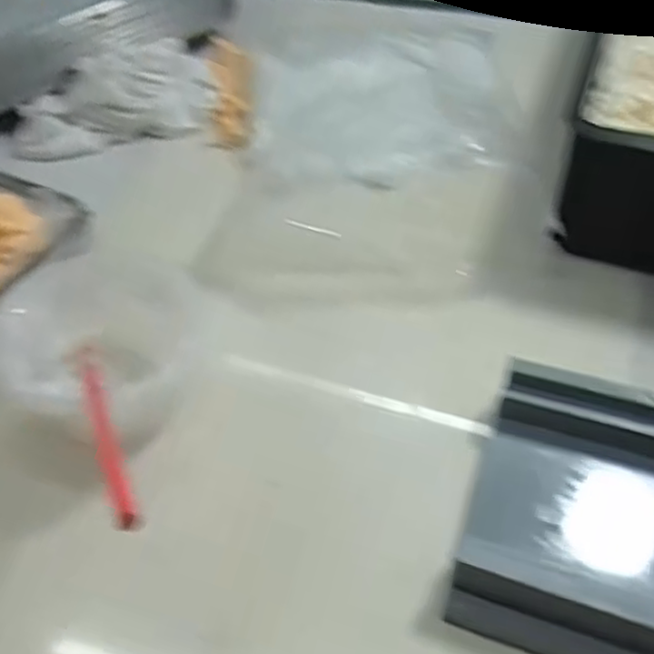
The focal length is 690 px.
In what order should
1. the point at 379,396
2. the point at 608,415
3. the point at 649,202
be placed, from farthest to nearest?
the point at 649,202 > the point at 379,396 > the point at 608,415

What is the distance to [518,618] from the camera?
33.7 cm

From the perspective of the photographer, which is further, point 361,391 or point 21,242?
point 21,242

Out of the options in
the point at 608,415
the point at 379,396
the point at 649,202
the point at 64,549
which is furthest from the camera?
the point at 649,202

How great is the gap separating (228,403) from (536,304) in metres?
0.217

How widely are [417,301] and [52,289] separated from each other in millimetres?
234

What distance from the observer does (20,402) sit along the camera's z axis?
385 millimetres

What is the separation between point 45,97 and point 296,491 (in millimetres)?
427

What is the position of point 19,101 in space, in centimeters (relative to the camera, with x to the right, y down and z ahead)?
(-26.7, -19.6, 60.1)

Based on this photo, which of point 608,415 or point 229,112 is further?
point 229,112

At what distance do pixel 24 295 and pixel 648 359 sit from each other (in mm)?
376

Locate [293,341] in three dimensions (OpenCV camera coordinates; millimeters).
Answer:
(-21, 9, 445)

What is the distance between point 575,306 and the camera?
462mm

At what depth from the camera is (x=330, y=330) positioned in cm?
45.6

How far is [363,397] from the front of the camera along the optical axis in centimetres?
42.1

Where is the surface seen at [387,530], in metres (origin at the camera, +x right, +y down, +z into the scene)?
(0.031, 0.105, 0.356)

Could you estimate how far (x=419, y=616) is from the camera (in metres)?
0.325

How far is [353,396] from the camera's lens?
420mm

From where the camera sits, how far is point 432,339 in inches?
18.08

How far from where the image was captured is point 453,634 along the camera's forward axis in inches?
12.60

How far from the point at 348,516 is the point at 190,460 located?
0.090m

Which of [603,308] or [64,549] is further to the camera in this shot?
[603,308]

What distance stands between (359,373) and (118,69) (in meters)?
0.353
